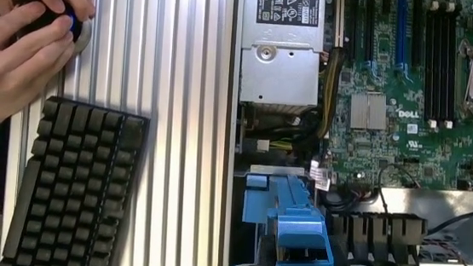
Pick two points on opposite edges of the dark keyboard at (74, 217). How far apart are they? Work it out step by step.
True size ≈ 11.6 cm
Edge pixels: (17, 203), (117, 228)
Size in pixels = √((117 − 17)² + (228 − 203)²) = 103 px
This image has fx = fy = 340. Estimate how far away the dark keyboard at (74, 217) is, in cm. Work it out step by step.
Depth = focal length × true size ÷ size in pixels = 340 × 11.6 ÷ 103 = 38.3 cm
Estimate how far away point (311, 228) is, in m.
0.12
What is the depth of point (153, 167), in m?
0.42
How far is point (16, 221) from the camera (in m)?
0.38
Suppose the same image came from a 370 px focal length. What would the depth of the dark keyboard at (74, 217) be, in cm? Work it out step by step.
Depth = focal length × true size ÷ size in pixels = 370 × 11.6 ÷ 103 = 41.7 cm
